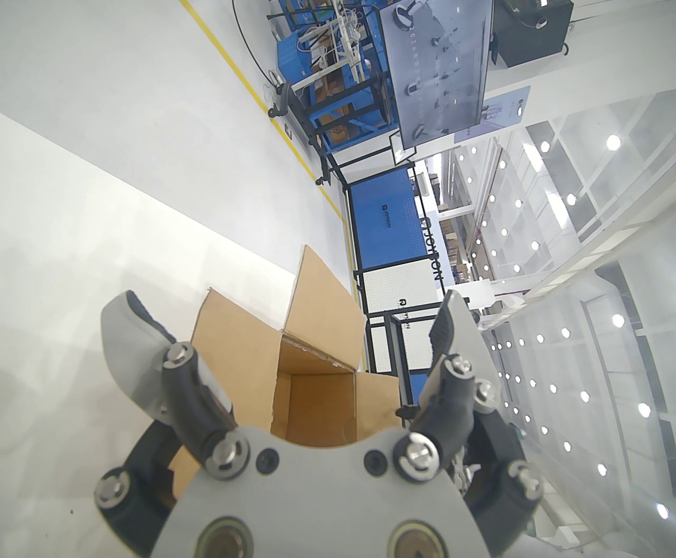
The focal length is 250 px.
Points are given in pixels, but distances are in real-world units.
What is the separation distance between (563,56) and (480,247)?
139.76 inches

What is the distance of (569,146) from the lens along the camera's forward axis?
10.413 feet

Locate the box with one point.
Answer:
(317, 390)

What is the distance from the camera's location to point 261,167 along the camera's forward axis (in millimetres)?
1851

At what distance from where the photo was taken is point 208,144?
54.52 inches

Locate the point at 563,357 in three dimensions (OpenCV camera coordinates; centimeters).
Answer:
(420.4, 130.4, 418.1)

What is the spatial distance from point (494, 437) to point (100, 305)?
34.9 cm

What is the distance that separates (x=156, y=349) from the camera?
8.1 centimetres

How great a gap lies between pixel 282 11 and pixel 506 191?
4514 mm

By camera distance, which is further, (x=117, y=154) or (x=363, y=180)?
(x=363, y=180)

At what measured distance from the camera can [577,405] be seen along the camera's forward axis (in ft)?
12.84

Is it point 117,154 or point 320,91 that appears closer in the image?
point 117,154

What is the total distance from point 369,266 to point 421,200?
1.12 m

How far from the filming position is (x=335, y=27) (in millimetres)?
2570

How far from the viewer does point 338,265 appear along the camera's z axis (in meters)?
2.96

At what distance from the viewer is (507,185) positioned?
14.743 ft

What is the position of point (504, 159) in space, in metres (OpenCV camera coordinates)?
(3.221, -2.193, 4.321)

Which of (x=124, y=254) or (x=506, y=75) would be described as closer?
(x=124, y=254)
